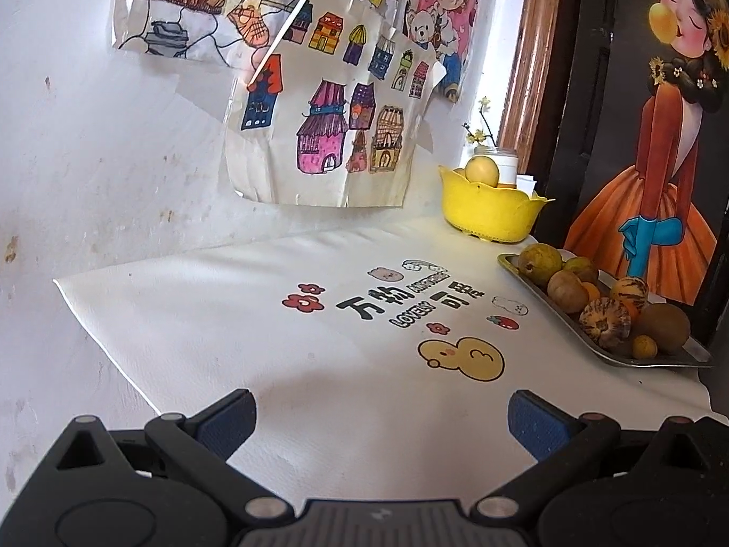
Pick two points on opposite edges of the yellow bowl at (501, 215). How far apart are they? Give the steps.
True span ≈ 16.7 cm
Opposite edges: (442, 197), (534, 223)
Apparent span = √((534 - 442)² + (223 - 197)²) = 96 px
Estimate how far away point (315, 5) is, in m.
0.320
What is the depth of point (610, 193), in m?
0.924
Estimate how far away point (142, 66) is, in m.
0.227
